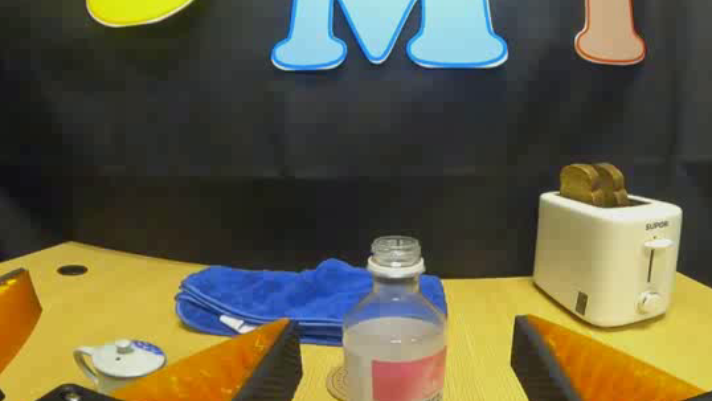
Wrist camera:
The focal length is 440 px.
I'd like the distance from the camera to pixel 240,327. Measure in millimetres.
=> Looks like 485 mm.
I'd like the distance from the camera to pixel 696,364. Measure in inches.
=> 12.0 in from the camera.
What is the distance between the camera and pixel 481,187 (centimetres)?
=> Around 63.5 cm.
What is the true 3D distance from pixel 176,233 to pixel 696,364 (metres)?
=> Estimated: 0.797 m.
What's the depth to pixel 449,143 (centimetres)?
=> Approximately 62.7 cm.
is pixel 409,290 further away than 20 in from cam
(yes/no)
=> no
